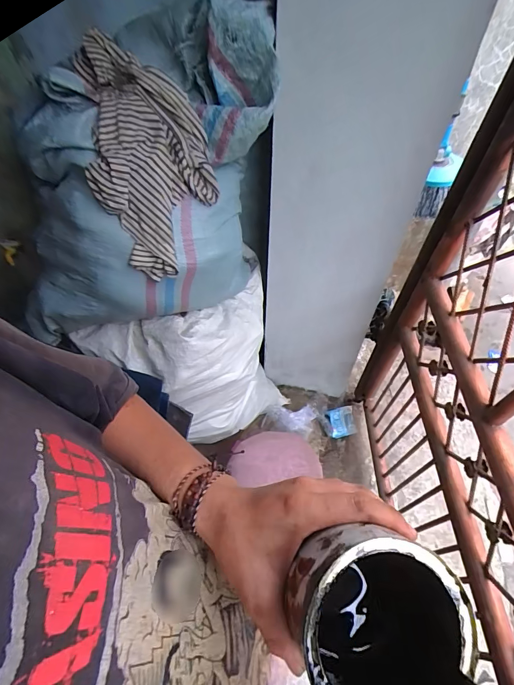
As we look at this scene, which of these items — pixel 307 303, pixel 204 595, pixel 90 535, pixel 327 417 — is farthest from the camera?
pixel 327 417

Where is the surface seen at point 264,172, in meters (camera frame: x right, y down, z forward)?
(0.019, -0.431, 0.902)

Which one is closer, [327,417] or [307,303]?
[307,303]

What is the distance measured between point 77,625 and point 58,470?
75mm

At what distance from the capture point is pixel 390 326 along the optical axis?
1.117 m

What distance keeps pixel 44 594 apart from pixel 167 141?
2.306ft

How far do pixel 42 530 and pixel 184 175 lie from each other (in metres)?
0.650

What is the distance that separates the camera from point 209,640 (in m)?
0.249

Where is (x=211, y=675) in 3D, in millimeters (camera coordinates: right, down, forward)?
(-30, 225, 241)

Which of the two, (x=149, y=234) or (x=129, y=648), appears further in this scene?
(x=149, y=234)

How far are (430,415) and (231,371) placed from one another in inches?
20.09

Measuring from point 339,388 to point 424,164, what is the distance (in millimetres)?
872

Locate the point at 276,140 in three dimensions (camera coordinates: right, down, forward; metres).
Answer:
(0.044, -0.452, 0.798)

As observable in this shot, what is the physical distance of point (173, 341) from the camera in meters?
0.826

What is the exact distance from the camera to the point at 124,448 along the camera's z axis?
31.6 cm

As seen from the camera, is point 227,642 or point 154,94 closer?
point 227,642

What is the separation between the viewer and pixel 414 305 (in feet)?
3.285

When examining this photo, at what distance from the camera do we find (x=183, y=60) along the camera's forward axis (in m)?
0.689

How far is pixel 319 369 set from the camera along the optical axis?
1.386 meters

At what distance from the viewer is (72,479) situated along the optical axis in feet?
0.669

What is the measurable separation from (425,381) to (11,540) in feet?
3.102

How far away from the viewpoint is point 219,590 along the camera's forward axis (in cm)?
27.9

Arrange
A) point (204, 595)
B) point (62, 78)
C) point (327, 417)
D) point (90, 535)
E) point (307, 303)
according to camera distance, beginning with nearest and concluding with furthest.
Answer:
point (90, 535), point (204, 595), point (62, 78), point (307, 303), point (327, 417)
